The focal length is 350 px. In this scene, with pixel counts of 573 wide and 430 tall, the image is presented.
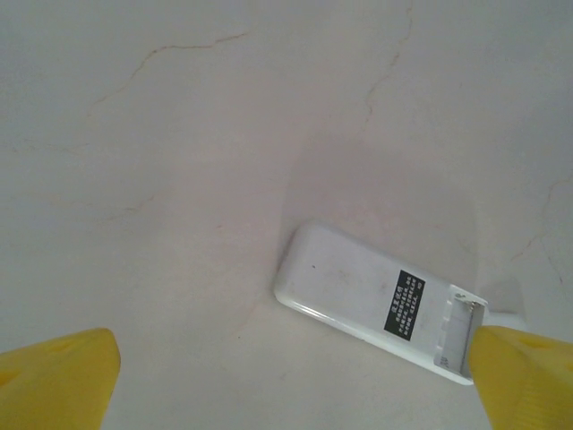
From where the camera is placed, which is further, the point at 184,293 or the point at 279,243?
the point at 279,243

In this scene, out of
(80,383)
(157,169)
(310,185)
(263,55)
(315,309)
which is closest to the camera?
(80,383)

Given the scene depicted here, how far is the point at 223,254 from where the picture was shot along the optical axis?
206 millimetres

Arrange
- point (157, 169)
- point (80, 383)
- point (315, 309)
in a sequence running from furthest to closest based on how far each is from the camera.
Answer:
point (157, 169)
point (315, 309)
point (80, 383)

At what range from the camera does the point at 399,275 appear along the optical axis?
0.208 meters

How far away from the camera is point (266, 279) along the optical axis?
0.680 ft

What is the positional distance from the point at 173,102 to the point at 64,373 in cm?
19.0

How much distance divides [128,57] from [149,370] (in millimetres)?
194

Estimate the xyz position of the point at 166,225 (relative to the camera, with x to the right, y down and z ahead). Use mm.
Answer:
(-69, 6, 203)

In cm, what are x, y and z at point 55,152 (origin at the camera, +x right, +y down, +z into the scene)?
(-13.4, -3.6, 20.1)

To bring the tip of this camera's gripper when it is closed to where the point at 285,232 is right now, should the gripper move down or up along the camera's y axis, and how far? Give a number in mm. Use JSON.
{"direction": "up", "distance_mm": 24}

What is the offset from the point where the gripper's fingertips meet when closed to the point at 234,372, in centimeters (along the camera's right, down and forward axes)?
(-3.0, 5.0, 9.5)

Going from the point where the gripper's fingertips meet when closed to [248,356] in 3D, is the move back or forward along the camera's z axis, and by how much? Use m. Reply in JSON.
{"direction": "forward", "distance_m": 0.099}

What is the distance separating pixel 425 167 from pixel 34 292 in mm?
257

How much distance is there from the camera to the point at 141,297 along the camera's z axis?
0.619 feet

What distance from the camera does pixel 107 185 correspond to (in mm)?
202

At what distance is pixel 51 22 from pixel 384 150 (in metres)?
0.238

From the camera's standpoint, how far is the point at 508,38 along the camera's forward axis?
13.10 inches

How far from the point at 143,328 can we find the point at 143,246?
1.73 inches

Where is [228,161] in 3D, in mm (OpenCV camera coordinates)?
(-37, -34, 224)

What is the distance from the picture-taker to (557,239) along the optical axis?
270 mm

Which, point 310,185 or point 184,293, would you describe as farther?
point 310,185

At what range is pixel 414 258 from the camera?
235mm

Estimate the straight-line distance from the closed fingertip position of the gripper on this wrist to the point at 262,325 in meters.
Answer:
0.110

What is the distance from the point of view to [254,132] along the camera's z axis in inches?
9.28

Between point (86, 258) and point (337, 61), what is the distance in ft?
0.728

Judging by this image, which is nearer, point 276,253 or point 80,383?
point 80,383
